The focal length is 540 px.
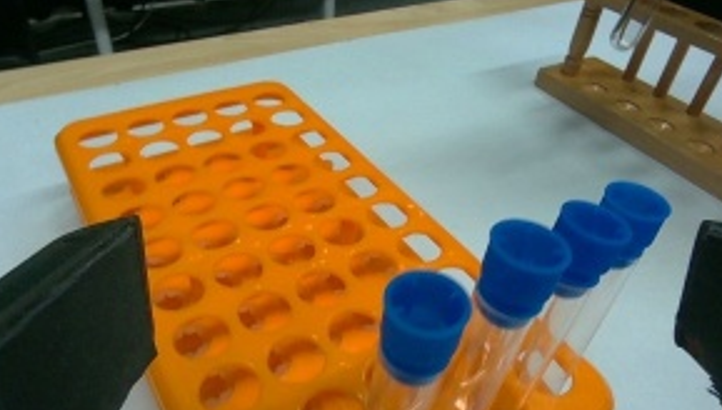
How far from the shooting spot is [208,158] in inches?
10.03

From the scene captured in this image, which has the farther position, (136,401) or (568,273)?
(136,401)

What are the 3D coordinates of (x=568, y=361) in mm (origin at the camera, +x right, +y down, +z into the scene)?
(63, 48, 164)

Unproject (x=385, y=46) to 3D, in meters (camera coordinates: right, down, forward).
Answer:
(0.022, -0.141, 0.486)

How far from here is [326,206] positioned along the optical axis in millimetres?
239

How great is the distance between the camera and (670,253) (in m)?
0.30

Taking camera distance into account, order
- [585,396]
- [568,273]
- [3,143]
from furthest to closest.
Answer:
[3,143]
[585,396]
[568,273]

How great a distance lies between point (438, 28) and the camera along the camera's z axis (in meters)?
0.53

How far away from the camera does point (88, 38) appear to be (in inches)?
74.96

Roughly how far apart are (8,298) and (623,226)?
11.9cm

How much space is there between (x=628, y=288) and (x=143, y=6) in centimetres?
216.0

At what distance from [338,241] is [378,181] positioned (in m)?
0.04

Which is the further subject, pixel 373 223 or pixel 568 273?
pixel 373 223

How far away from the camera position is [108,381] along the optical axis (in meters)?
0.07

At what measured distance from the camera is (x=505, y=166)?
35.3cm

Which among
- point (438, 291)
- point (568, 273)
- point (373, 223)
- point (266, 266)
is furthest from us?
point (373, 223)

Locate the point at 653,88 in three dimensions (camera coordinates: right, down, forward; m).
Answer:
(0.230, -0.091, 0.426)

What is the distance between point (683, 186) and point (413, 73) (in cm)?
21.5

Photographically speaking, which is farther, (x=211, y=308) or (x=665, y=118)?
(x=665, y=118)

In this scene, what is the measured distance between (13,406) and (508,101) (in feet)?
1.34

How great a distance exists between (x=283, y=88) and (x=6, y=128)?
184mm

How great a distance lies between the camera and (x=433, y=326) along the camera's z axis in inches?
3.89

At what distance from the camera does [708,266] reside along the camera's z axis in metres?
0.08
